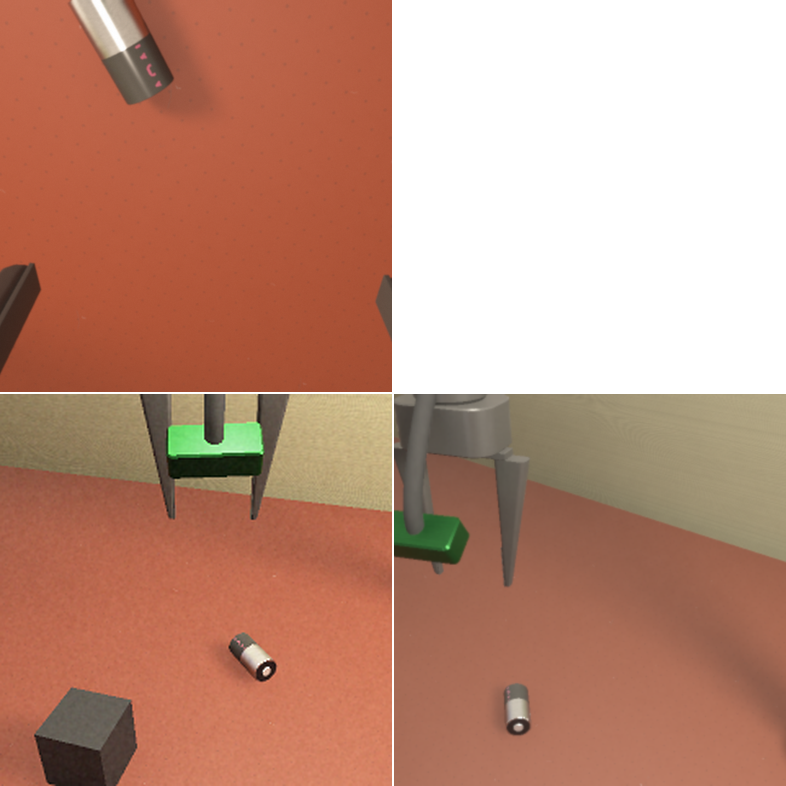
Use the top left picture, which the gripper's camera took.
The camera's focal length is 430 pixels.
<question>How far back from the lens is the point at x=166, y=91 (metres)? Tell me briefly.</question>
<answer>The depth is 0.222 m.</answer>
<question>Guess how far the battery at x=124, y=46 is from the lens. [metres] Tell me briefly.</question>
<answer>It's about 0.186 m away.</answer>
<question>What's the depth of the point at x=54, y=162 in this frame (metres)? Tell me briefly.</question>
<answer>It's roughly 0.243 m from the lens.</answer>
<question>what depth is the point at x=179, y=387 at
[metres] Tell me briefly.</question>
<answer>0.342 m from the camera.</answer>
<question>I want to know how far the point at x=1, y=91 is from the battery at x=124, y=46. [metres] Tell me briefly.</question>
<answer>About 0.079 m.</answer>
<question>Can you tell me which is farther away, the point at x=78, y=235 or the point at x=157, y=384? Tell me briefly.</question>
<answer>The point at x=157, y=384, by depth.</answer>
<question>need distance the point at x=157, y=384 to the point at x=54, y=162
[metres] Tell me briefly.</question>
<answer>The distance is about 0.200 m.</answer>
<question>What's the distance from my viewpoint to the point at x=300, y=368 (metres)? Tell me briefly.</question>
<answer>0.328 m or so.</answer>
